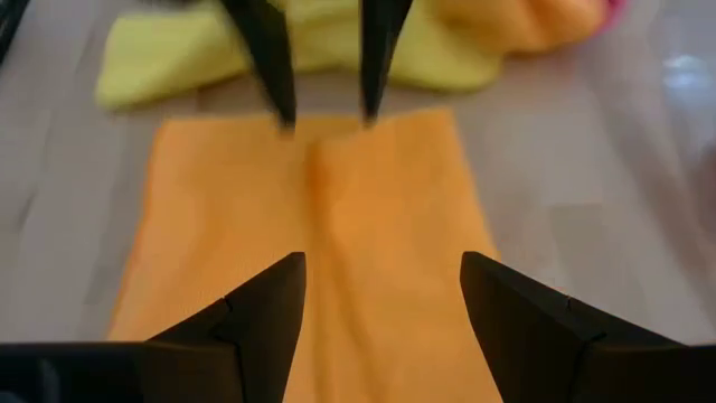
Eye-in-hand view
how much deeper in the frame is the cloth at 324,234 than the surface at 408,371
(Unit: centimeters) A rough figure will do. Use a full sentence.
=> From the camera, the cloth at 324,234 is more distant than the surface at 408,371 by 3 centimetres.
